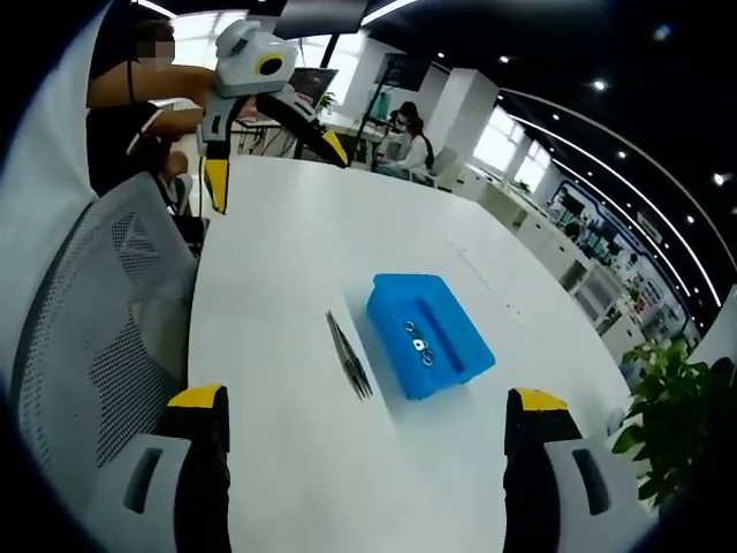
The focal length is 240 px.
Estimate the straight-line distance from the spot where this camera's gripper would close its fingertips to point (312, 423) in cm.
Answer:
12.6

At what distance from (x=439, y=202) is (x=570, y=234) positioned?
14.616 ft

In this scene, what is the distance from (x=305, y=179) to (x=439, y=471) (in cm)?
70.7

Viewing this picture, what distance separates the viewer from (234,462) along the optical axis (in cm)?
14.5

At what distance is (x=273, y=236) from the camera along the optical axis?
39.5 centimetres

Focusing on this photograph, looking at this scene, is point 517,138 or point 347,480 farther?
point 517,138

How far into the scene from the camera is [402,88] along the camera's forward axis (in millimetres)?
1500

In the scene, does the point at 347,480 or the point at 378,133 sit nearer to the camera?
the point at 347,480

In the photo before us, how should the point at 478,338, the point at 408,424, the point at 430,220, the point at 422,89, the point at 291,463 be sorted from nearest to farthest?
the point at 291,463, the point at 408,424, the point at 478,338, the point at 430,220, the point at 422,89

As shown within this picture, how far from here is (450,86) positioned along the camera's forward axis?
3.142 meters

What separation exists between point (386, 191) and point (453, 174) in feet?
11.496

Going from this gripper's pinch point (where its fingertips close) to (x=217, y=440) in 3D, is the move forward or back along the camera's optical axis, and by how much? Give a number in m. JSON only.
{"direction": "back", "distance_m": 0.064}

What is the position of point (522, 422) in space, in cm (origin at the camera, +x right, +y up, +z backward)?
(6.2, -5.7, -7.3)

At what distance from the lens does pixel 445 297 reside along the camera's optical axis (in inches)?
14.27

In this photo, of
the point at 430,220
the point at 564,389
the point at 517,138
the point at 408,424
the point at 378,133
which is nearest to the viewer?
the point at 408,424

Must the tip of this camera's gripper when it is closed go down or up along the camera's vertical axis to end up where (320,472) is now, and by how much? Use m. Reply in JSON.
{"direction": "down", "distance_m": 0.113}

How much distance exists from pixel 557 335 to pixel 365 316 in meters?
0.537

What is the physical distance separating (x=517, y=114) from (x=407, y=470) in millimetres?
6217

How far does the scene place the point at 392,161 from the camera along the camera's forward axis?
234.6 centimetres

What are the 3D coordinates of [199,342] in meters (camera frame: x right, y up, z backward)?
(-0.188, -0.067, -0.216)

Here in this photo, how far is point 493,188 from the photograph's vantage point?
8.865ft

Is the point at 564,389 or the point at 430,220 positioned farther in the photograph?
the point at 430,220

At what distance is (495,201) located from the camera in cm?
278.4

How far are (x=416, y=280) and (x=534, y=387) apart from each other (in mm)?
299

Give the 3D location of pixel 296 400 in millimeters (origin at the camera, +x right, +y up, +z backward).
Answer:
(-74, -119, -217)

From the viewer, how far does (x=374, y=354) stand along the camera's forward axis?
29.5cm

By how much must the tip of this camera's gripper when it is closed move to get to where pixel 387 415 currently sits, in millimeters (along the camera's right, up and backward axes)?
(15, -84, -112)
